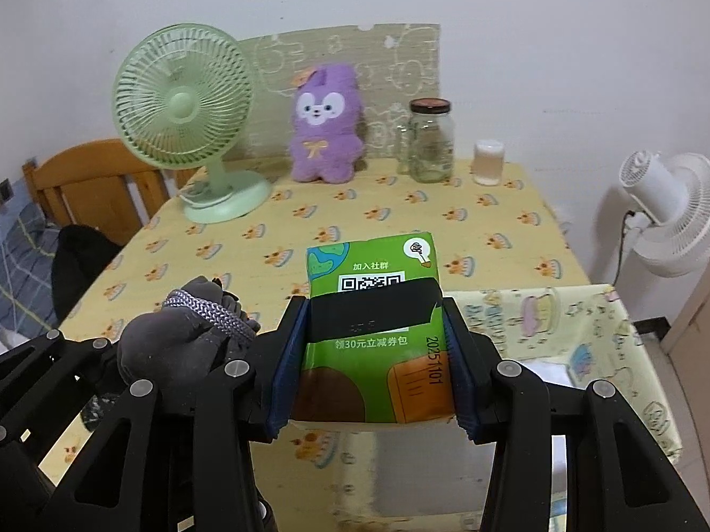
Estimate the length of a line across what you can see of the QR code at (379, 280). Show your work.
Actual size ≈ 2.3 cm
Endpoints: (338, 283), (404, 279)
Apparent size = √((404 − 338)² + (283 − 279)²) = 66 px
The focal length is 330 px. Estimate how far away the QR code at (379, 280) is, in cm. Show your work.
Distance = focal length × actual size ÷ apparent size = 330 × 2.3 ÷ 66 = 11.5 cm
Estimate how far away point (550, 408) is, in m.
0.059
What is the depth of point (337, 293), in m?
0.112
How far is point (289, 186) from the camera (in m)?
0.602
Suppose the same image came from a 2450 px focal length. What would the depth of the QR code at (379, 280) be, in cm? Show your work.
Distance = focal length × actual size ÷ apparent size = 2450 × 2.3 ÷ 66 = 85.4 cm
